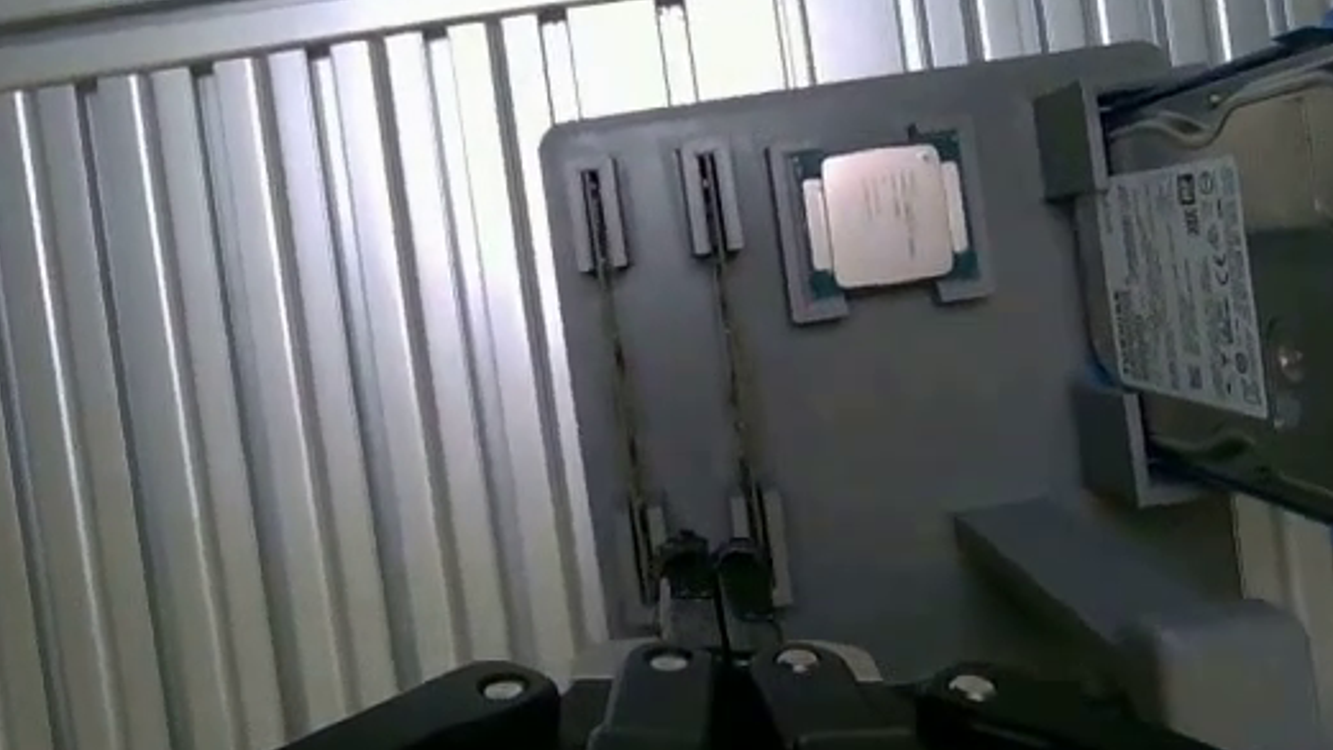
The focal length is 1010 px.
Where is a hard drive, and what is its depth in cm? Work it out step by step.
Location: (1262, 239)
Edges: (1243, 68), (1290, 506)
Apparent size = √((1290 - 1243)² + (506 - 68)²) = 441 px
Actual size ≈ 10.1 cm
Distance = focal length × actual size / apparent size = 1010 × 10.1 / 441 = 23.1 cm
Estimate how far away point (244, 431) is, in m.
0.337
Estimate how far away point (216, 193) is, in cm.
34.2
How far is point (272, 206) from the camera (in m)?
0.337
